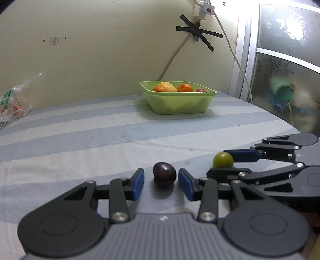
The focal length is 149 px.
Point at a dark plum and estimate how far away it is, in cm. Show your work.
Pixel: (164, 173)
Edge pixels: (163, 161), (166, 187)
Apparent size = sqrt((166 - 163)^2 + (187 - 161)^2) = 26 px
Physical size ≈ 2.7 cm
Depth = focal length * physical size / apparent size = 149 * 2.7 / 26 = 15.5 cm
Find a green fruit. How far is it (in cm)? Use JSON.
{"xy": [223, 160], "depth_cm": 17.1}
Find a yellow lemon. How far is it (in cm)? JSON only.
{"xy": [166, 86], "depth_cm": 33.0}
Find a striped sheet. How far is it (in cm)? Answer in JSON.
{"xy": [79, 140], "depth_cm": 22.1}
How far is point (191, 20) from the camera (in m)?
0.42
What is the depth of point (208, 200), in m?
0.07
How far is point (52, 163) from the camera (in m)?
0.17
